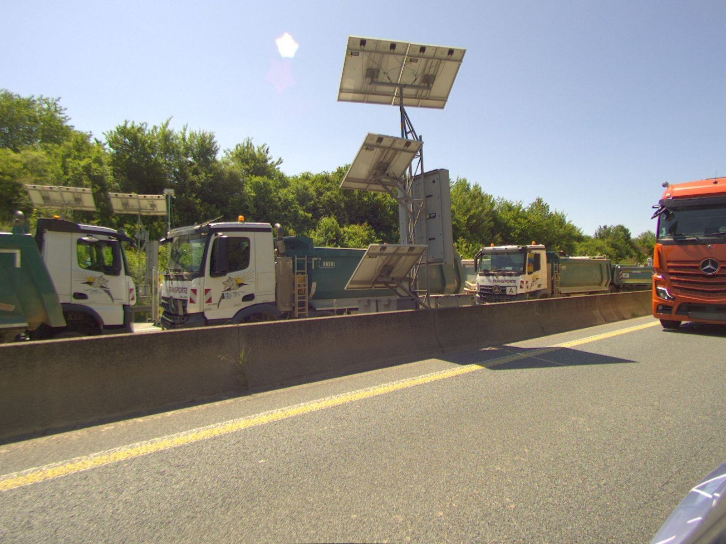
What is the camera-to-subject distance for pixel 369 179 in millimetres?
9932

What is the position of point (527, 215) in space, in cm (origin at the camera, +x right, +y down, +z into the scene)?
(2330, -779, 6507)

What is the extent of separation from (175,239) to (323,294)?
12.1 feet

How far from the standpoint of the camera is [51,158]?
3215 cm

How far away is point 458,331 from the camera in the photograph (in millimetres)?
8858

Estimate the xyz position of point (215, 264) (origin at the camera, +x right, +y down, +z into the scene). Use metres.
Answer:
(-3.03, -0.16, 9.11)

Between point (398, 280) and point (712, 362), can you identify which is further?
point (398, 280)

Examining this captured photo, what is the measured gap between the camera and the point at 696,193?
37.4 feet

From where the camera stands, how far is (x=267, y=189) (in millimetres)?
39159

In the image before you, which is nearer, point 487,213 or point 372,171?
point 372,171

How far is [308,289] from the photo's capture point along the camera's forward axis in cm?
1093

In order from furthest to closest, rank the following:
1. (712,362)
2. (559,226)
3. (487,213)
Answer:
1. (559,226)
2. (487,213)
3. (712,362)

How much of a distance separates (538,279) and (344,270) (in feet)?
32.8

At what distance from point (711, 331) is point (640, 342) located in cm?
336

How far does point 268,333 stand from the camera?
6020 mm

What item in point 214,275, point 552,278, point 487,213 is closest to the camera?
point 214,275

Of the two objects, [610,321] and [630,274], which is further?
[630,274]

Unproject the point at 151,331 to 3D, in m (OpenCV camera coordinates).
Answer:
(-2.39, 0.65, 5.00)

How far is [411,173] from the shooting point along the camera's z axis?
1058cm

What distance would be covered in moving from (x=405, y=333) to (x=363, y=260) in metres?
1.97

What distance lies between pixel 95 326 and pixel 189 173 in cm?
2669

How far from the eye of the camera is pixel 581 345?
916 centimetres

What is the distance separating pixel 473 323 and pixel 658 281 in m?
5.99
